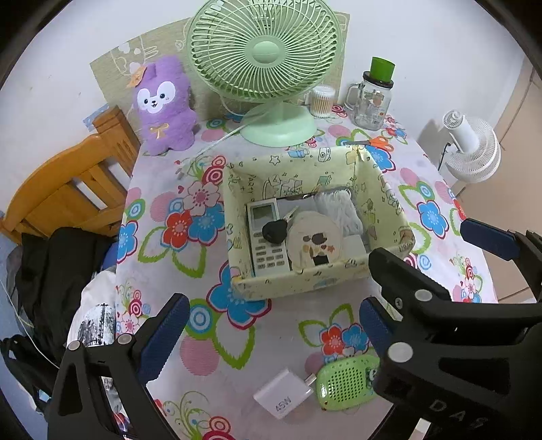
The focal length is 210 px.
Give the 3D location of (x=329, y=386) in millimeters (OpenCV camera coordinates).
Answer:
(70, 186, 202)

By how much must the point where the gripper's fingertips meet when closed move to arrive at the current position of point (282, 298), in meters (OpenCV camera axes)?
(0.012, 0.046, 0.132)

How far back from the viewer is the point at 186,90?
1.047 feet

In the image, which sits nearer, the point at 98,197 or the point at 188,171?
the point at 188,171

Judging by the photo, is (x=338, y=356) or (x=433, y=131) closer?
(x=338, y=356)

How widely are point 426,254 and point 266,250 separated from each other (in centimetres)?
26.8

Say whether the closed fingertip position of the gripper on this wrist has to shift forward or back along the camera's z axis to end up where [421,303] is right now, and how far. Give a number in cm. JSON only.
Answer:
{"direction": "back", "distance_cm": 7.5}

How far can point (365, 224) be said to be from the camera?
28.0 centimetres

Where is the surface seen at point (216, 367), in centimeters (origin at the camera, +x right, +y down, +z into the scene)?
(-7.3, 17.0, 22.4)

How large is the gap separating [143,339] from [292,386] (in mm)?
194

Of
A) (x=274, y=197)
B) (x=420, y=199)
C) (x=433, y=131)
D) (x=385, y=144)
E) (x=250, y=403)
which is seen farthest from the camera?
(x=433, y=131)

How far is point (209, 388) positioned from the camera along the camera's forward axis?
0.21 m

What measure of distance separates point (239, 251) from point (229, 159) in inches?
9.82

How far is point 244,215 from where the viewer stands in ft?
0.92

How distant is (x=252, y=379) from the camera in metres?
0.22

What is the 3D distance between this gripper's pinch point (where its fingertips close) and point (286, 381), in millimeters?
147

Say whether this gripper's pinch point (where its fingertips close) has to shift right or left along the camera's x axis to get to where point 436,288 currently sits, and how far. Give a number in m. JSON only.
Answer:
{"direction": "right", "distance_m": 0.062}

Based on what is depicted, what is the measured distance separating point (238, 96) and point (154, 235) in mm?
269

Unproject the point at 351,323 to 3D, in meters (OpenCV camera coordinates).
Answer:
(0.103, 0.115, 0.244)

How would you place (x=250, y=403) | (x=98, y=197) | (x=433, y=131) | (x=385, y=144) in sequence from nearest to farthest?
(x=250, y=403), (x=385, y=144), (x=98, y=197), (x=433, y=131)

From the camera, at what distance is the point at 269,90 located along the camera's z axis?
0.827 ft

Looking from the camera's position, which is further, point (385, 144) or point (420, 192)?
point (385, 144)

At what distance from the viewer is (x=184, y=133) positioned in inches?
14.69

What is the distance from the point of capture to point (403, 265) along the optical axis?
0.259 ft

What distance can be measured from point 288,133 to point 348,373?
42.8 centimetres

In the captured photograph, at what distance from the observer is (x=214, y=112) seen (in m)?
0.45

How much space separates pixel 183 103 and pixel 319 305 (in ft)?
1.45
